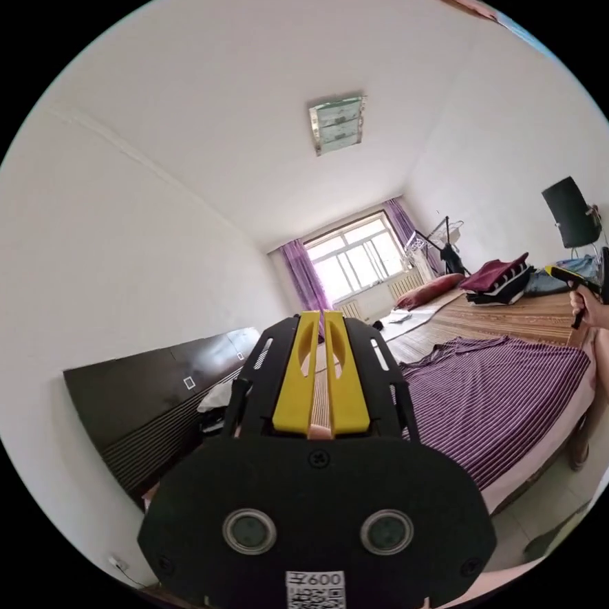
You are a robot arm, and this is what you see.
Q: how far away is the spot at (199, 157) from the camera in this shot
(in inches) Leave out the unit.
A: 79.9
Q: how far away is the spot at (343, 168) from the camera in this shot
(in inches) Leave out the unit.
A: 131.3
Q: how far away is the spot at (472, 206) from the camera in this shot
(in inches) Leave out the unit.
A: 103.2
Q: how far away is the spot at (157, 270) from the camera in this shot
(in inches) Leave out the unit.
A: 58.0
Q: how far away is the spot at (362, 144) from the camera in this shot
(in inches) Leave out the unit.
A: 107.5
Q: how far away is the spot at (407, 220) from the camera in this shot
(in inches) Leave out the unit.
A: 197.5
